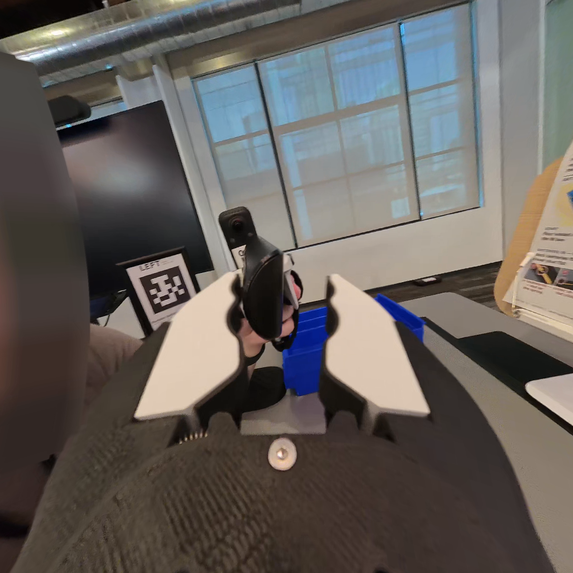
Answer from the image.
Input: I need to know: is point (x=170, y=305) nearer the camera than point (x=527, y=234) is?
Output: Nope
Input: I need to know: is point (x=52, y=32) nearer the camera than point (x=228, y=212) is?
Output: Nope
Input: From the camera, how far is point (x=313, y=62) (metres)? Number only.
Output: 2.57
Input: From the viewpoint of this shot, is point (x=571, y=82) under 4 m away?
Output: Yep
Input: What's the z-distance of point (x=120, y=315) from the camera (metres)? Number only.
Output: 2.83
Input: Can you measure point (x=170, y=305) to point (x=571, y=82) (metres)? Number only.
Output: 3.94
